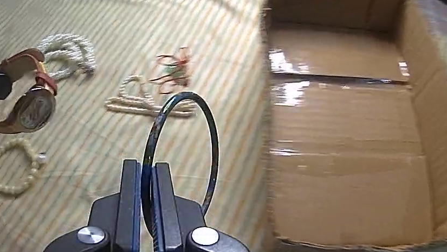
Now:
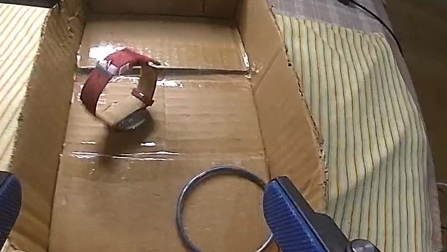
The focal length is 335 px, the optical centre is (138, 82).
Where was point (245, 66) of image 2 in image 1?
[405, 78]
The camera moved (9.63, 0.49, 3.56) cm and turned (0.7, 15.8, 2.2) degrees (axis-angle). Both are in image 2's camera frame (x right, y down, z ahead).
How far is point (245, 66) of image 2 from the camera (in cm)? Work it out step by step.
Match in image 1: (405, 78)
Lens distortion: too large to triangulate
Depth ≈ 29.7 cm
